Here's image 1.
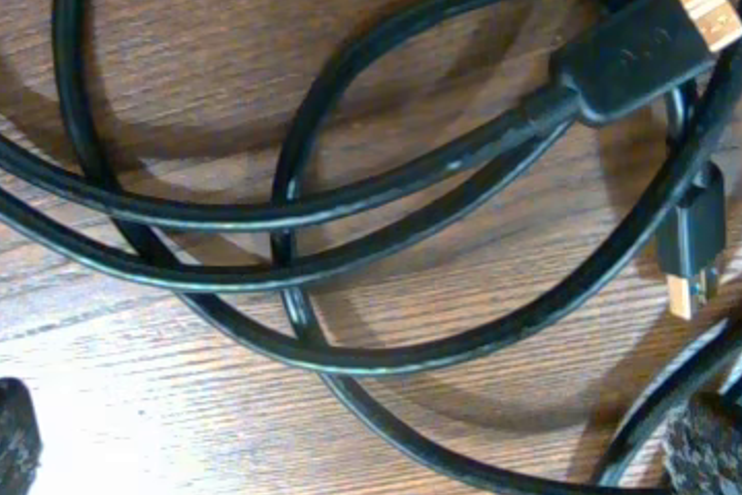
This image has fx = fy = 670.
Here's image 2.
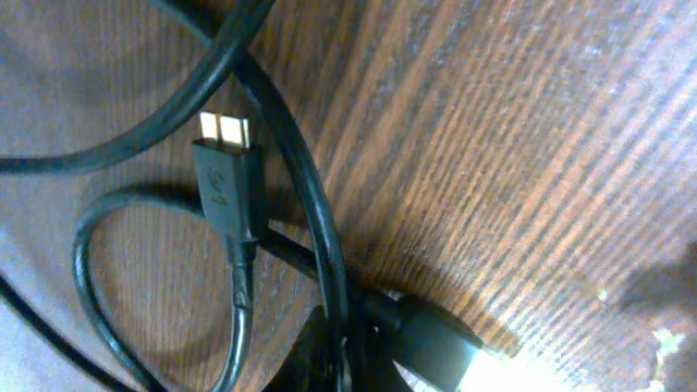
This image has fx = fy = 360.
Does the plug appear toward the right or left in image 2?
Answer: Left.
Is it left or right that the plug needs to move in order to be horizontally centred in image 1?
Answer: Left.
